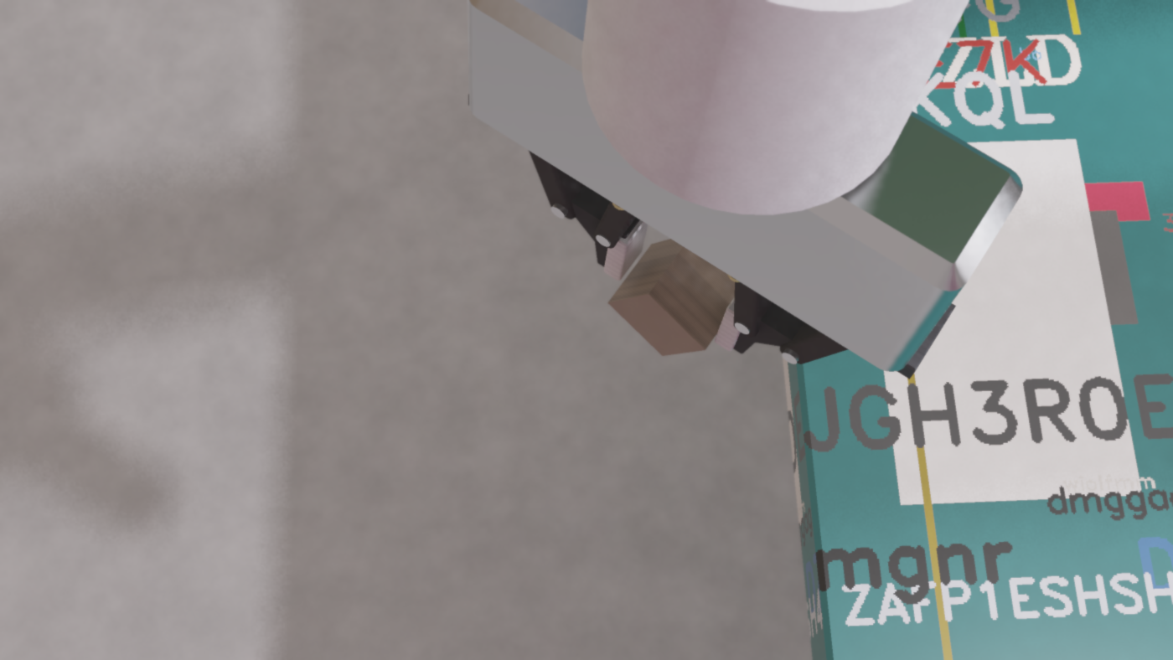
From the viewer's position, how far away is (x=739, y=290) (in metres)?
0.366

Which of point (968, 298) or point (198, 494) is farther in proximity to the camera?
point (198, 494)

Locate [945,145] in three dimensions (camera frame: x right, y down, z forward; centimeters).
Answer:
(7.6, -3.9, 30.2)

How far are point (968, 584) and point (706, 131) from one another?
0.850 ft

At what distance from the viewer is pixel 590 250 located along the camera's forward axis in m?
1.430

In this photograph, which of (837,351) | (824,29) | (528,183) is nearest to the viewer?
(824,29)

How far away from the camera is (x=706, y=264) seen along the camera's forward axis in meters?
0.400

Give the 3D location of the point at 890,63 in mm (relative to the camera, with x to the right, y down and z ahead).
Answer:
(52, -46, 244)

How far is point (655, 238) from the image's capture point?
4.709 ft

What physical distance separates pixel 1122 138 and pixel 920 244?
27.5cm

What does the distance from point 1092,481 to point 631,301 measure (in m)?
0.188

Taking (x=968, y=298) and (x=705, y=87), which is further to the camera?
(x=968, y=298)

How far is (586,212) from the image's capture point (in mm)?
389

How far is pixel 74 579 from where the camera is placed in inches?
51.40

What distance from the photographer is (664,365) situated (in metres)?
1.387

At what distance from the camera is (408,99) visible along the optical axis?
148.8 cm

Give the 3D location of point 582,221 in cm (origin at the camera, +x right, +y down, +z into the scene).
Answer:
(-0.1, -3.0, 39.5)

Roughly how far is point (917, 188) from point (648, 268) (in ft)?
0.395

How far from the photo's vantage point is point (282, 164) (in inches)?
57.44

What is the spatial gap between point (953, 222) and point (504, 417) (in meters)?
1.088

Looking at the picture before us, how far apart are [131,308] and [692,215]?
46.14 inches

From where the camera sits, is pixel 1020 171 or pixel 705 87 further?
pixel 1020 171

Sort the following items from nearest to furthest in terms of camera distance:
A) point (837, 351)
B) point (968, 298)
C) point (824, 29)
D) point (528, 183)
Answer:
1. point (824, 29)
2. point (837, 351)
3. point (968, 298)
4. point (528, 183)
